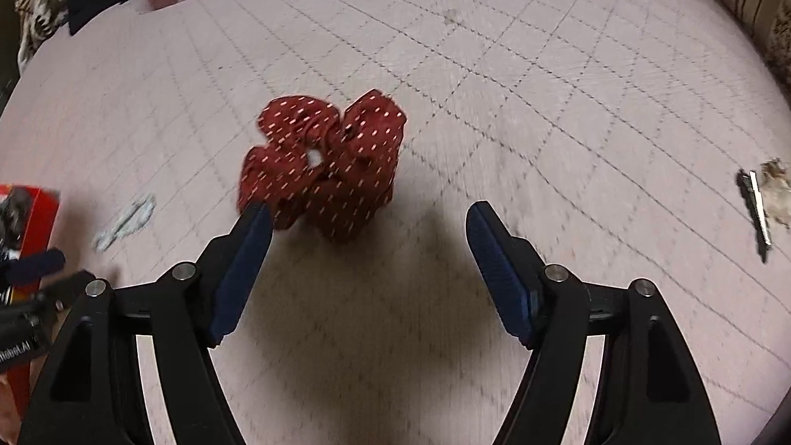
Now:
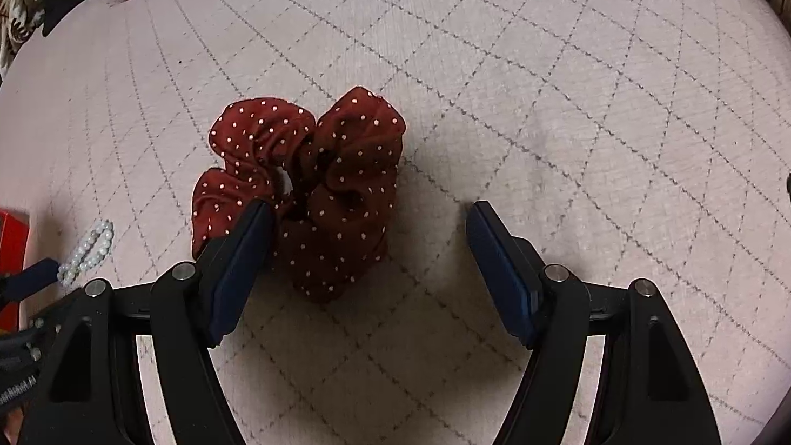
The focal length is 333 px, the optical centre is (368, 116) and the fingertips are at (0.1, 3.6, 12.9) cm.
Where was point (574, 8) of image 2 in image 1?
[543, 36]
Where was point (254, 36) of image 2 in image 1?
[286, 50]
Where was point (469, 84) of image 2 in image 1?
[455, 93]
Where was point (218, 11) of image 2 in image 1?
[252, 27]
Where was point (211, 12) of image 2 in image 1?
[246, 27]
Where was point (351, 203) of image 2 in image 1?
[367, 165]
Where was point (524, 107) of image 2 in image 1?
[494, 109]
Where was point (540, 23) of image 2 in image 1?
[514, 48]
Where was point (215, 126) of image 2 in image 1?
[262, 114]
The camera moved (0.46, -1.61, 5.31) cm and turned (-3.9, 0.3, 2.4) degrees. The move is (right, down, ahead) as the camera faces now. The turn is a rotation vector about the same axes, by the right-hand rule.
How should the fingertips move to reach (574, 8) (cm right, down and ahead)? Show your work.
Match in image 1: (543, 36)
Lens distortion: too large to triangulate
Depth by eye ≈ 16.3 cm
Right of the camera ≈ 12.2 cm
Down from the camera ≈ -6.4 cm
Offset = (right, down, depth) − fingertips = (12.2, -6.4, 16.3) − (0.1, 3.6, 12.9) = (12.1, -10.0, 3.4) cm
Is that point where the fingertips would close? no
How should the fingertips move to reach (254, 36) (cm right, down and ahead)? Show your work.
Match in image 1: (286, 50)
Lens distortion: too large to triangulate
Depth by eye ≈ 21.6 cm
Right of the camera ≈ -7.9 cm
Down from the camera ≈ -5.5 cm
Offset = (right, down, depth) − fingertips = (-7.9, -5.5, 21.6) − (0.1, 3.6, 12.9) = (-8.0, -9.1, 8.7) cm
Is that point where the fingertips would close? no
